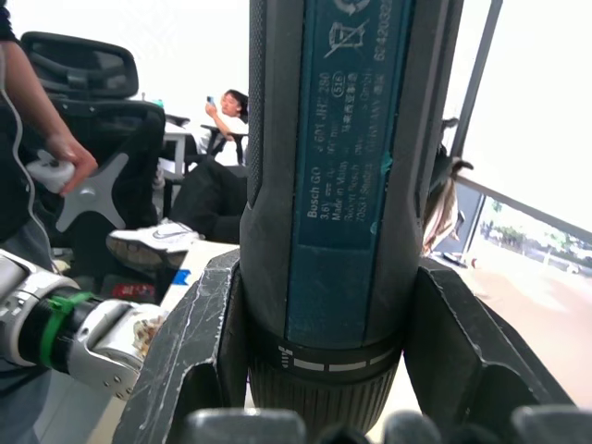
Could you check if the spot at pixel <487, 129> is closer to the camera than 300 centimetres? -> Yes
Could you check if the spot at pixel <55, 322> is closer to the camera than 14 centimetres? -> No
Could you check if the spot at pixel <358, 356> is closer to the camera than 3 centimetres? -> No
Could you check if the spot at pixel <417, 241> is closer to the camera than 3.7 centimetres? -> No
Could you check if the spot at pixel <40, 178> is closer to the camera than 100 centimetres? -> Yes
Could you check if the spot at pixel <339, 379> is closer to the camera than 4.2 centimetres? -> No
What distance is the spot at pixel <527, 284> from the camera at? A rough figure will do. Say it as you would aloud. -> Sixty-three centimetres
